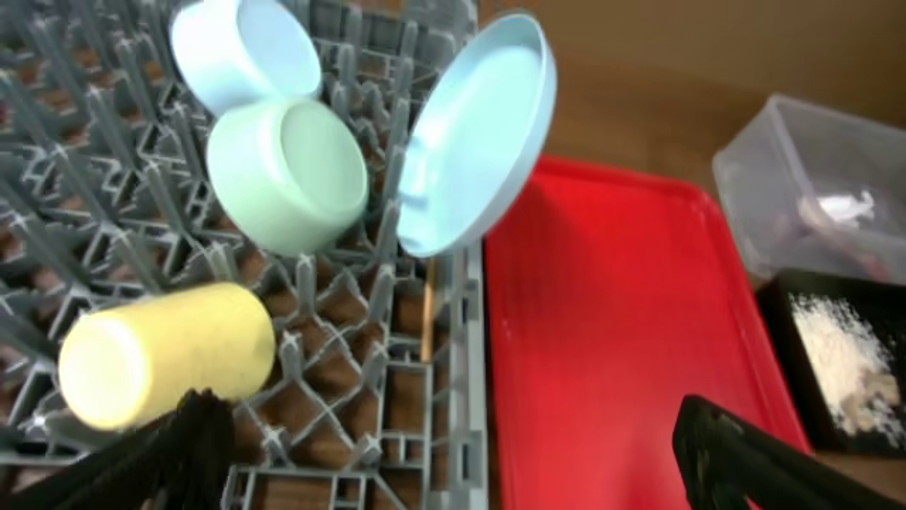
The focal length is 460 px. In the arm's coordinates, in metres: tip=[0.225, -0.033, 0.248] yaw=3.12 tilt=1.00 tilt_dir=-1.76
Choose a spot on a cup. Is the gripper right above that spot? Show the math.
Cup: pixel (167, 353)
Where the gripper would land: (355, 489)
Offset right in the image ≈ -0.104 m
Offset up in the image ≈ 0.051 m
Image right, in the arm's axes = (cos(yaw), sin(yaw)) = (cos(3.12), sin(3.12)) = (-1.000, 0.022)
Image up, in the arm's axes = (-sin(yaw), cos(yaw)) = (-0.022, -1.000)
Move = offset right × image right + offset up × image up = -0.104 × (-1.000, 0.022) + 0.051 × (-0.022, -1.000) = (0.103, -0.053) m
Target = tip + move = (0.225, -0.033) + (0.103, -0.053) = (0.328, -0.086) m
Length of the move = √(0.103² + (-0.053)²) = 0.116 m
Lined up (within 0.02 m)? 0.116 ≥ 0.02, so no
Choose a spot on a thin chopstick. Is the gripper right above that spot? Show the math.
Thin chopstick: pixel (426, 319)
Where the gripper would land: (355, 489)
Offset right in the image ≈ 0.040 m
Offset up in the image ≈ 0.120 m
Image right, in the arm's axes = (cos(yaw), sin(yaw)) = (cos(3.12), sin(3.12)) = (-1.000, 0.022)
Image up, in the arm's axes = (-sin(yaw), cos(yaw)) = (-0.022, -1.000)
Move = offset right × image right + offset up × image up = 0.040 × (-1.000, 0.022) + 0.120 × (-0.022, -1.000) = (-0.043, -0.119) m
Target = tip + move = (0.225, -0.033) + (-0.043, -0.119) = (0.182, -0.152) m
Length of the move = √((-0.043)² + (-0.119)²) = 0.127 m
Lined up (within 0.02 m)? 0.127 ≥ 0.02, so no
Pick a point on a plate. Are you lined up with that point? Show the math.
Plate: pixel (474, 135)
Where the gripper would land: (355, 489)
Offset right in the image ≈ 0.060 m
Offset up in the image ≈ 0.252 m
Image right, in the arm's axes = (cos(yaw), sin(yaw)) = (cos(3.12), sin(3.12)) = (-1.000, 0.022)
Image up, in the arm's axes = (-sin(yaw), cos(yaw)) = (-0.022, -1.000)
Move = offset right × image right + offset up × image up = 0.060 × (-1.000, 0.022) + 0.252 × (-0.022, -1.000) = (-0.066, -0.251) m
Target = tip + move = (0.225, -0.033) + (-0.066, -0.251) = (0.159, -0.284) m
Length of the move = √((-0.066)² + (-0.251)²) = 0.260 m
Lined up (within 0.02 m)? 0.260 ≥ 0.02, so no
